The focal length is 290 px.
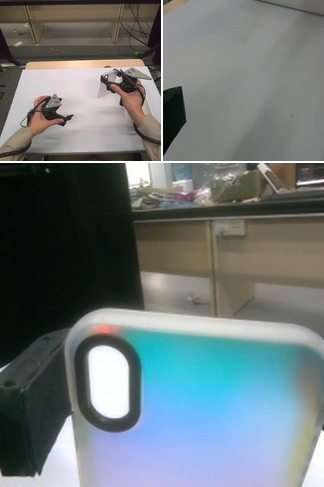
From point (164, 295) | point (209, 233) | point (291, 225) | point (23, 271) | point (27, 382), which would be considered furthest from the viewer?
point (164, 295)

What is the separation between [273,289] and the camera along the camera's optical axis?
7.770 feet

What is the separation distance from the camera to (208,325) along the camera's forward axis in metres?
0.074

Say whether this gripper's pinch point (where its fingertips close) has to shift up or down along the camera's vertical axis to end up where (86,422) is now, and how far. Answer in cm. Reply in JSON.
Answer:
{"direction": "down", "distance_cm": 2.2}

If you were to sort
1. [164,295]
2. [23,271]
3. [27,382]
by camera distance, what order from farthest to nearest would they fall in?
[164,295], [23,271], [27,382]

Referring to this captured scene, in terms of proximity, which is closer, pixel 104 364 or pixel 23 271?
pixel 104 364

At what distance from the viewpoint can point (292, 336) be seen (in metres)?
0.073

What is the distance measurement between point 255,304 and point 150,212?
109.7 centimetres

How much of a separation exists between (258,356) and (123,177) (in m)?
1.384

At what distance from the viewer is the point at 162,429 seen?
8.3 cm

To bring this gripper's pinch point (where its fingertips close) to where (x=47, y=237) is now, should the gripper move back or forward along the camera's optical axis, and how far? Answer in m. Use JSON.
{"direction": "forward", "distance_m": 1.220}

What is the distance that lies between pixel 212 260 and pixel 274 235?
0.378 m

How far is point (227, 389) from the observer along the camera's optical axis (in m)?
0.078

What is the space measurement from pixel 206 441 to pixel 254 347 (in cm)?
3.1

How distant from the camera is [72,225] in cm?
142.8

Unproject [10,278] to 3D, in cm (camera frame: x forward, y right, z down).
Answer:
(119.7, -62.4, -19.1)

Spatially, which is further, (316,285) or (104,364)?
(316,285)

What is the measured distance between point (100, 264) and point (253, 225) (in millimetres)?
813

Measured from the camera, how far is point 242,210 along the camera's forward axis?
123.7 cm

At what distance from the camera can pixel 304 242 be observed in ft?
4.640

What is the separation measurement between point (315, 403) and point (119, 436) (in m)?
0.055

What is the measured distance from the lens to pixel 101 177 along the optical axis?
132.7 centimetres

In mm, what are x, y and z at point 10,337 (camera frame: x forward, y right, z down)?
(1233, -643, 55)

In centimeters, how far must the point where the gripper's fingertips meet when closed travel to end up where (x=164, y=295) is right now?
243.7

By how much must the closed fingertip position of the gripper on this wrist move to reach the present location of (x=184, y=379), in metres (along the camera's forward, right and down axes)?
(-0.035, -0.002, 0.008)

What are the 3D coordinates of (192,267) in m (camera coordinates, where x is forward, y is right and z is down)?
(1.838, 0.190, -0.358)
